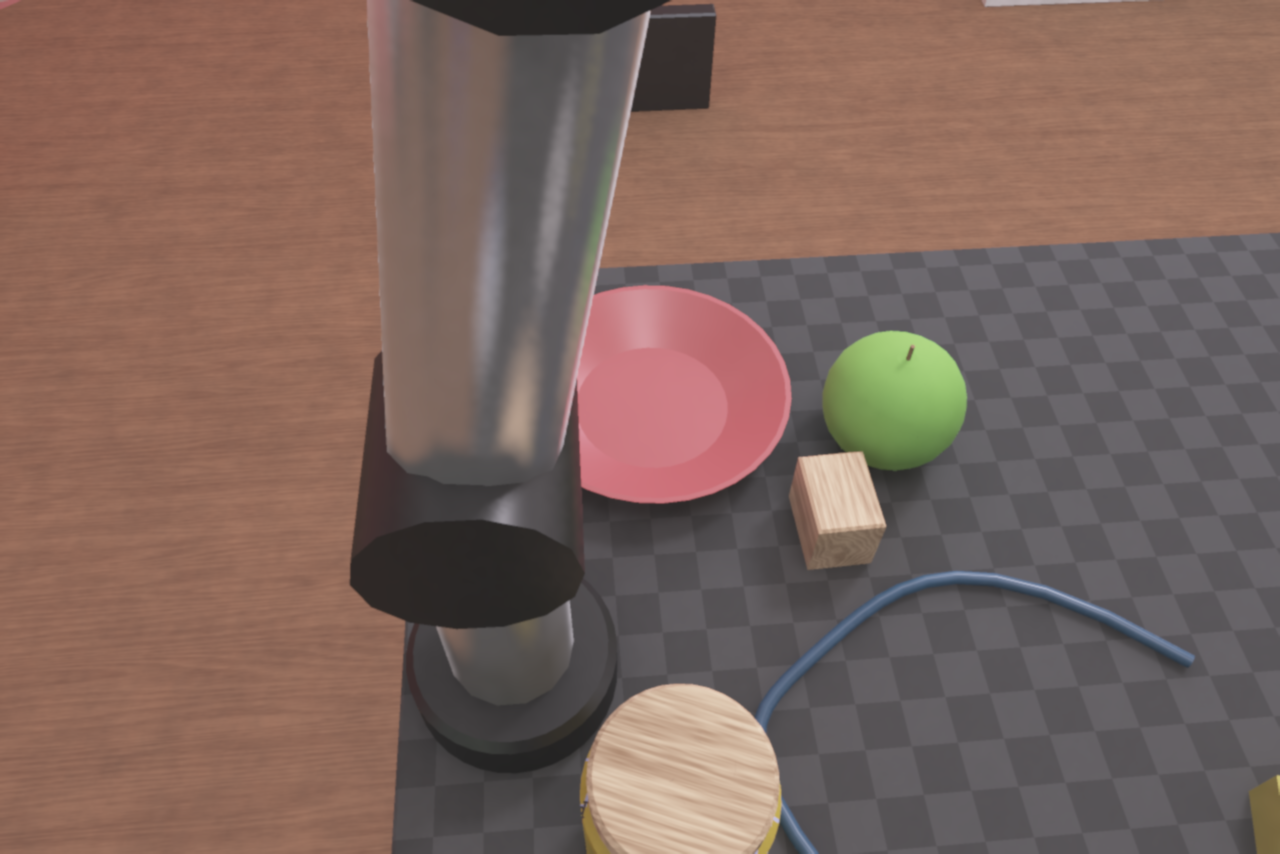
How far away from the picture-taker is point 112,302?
1824mm

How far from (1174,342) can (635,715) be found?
451 mm

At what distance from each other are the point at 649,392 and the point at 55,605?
4.185ft

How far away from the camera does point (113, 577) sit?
58.62 inches

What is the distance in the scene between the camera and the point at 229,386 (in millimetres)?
1710

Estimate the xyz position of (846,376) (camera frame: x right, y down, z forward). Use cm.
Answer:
(10.9, -2.7, 51.8)

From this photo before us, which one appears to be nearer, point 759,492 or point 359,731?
point 759,492

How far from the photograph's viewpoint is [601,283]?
0.637 meters

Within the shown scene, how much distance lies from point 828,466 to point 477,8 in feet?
1.245

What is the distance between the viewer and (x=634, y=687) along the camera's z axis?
476 millimetres

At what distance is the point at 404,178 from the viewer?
0.208 meters

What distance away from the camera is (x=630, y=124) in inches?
84.86

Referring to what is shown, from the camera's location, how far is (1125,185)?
2.054 metres

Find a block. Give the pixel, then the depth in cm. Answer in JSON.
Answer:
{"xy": [836, 510], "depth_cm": 49.0}

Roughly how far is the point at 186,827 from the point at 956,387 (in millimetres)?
1205

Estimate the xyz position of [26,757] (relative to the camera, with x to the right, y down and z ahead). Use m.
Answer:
(-0.831, 0.448, 1.328)

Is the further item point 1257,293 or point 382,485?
point 1257,293

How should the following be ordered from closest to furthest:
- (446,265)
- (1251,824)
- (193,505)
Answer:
(446,265) < (1251,824) < (193,505)
